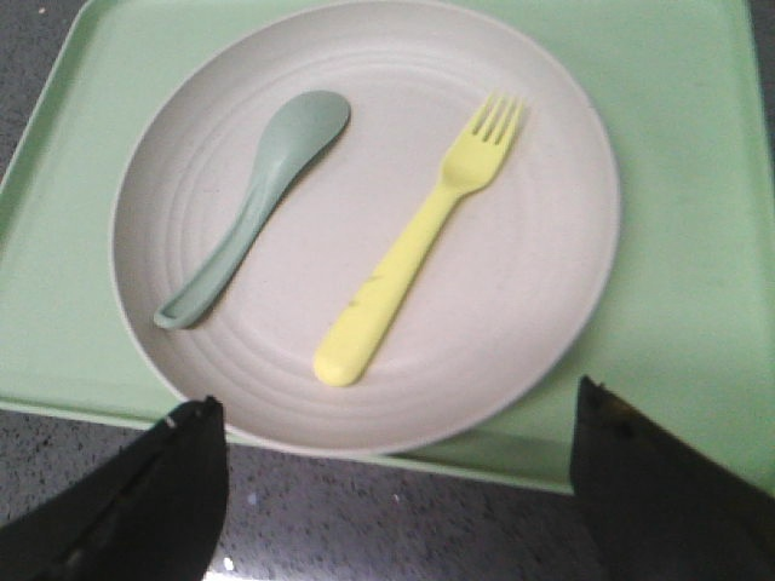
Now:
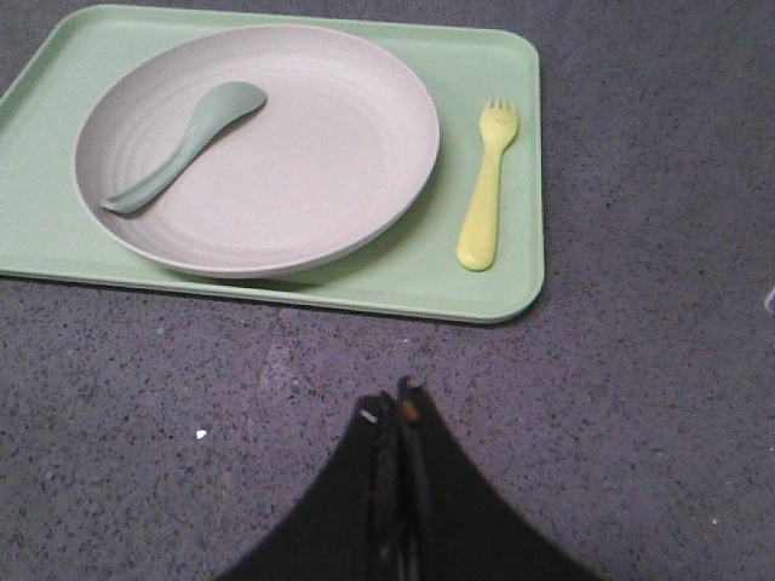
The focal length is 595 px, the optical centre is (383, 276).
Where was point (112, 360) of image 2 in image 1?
hidden
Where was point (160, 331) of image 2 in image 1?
[252, 499]
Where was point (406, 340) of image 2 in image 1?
hidden
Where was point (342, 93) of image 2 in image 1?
[455, 92]
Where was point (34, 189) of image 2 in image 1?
[75, 275]
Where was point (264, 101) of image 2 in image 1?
[349, 116]
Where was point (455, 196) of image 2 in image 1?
[641, 264]
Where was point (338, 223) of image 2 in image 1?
[471, 318]
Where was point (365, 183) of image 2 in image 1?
[502, 247]
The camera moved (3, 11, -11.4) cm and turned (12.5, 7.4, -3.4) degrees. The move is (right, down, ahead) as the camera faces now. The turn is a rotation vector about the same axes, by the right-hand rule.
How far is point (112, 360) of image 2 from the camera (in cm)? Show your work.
Same point in image 1: hidden, so can't triangulate
Estimated depth ≈ 31.9 cm
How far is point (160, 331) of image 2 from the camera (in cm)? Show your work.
Same point in image 1: (252, 499)
Lens distortion: small
Without the rotation = (252, 499) rotated by (-12.5, -7.4, 3.4) degrees = (128, 665)
Disparity in y = 665 - 331 = 334 px
Pixels from centre = 665 - 276 = 389 px
Depth = (focal length · move down - pixels from centre · move ahead) / disparity = (595 · 11 - 389 · (-11.4)) / 334 = (6545 - (-4434.6)) / 334 = 10979.6 / 334 = 32.9 cm
